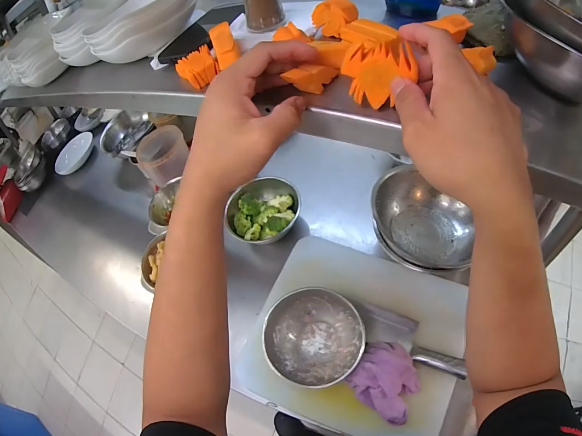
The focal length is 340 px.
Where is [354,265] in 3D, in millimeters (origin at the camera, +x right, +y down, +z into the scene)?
(123, 92, 643)

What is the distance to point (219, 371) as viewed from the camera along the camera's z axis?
0.289m

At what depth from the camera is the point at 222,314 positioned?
11.64 inches

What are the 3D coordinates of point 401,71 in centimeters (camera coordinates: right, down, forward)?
(7.4, -10.7, 21.6)

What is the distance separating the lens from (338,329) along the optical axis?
0.593 m

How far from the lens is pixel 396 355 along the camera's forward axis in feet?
1.666

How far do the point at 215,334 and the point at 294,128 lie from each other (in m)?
0.184

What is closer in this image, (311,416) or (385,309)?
(311,416)

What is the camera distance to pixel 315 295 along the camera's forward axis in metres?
0.580

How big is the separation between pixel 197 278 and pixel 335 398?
0.399 metres

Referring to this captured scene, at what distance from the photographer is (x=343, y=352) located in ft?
1.838

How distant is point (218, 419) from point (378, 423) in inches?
13.25

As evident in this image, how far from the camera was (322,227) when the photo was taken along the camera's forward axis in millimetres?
765

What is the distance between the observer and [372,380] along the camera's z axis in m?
0.483

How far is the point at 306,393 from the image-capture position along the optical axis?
537 millimetres

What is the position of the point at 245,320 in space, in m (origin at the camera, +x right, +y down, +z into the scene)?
(-0.097, 0.202, 0.655)

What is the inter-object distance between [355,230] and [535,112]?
545mm

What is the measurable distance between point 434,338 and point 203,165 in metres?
0.484

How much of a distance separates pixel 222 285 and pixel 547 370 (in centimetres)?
30.9
